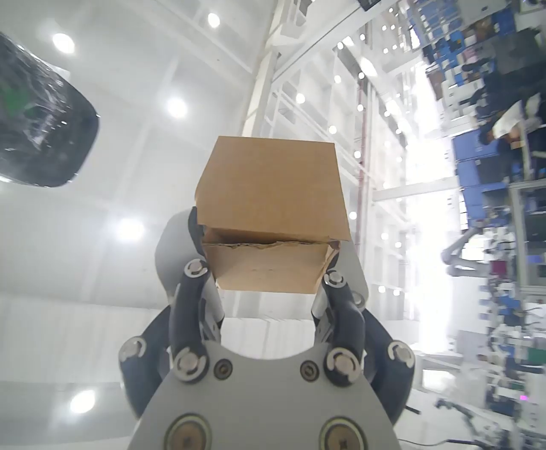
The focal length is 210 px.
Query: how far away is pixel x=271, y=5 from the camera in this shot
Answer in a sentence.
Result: Pixel x=271, y=5 sits about 8.60 meters away.
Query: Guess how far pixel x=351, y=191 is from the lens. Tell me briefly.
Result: Maybe 11.33 meters.
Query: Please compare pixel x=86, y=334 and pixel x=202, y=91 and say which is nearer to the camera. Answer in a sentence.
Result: It's pixel x=86, y=334.
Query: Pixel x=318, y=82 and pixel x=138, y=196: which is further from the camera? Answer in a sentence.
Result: Pixel x=318, y=82 is farther.
